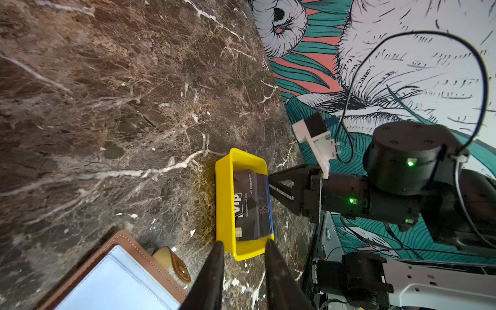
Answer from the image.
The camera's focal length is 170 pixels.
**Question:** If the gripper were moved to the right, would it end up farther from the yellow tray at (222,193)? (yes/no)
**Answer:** yes

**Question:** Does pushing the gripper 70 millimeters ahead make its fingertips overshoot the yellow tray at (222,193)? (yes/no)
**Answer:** no

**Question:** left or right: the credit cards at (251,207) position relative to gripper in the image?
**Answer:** right

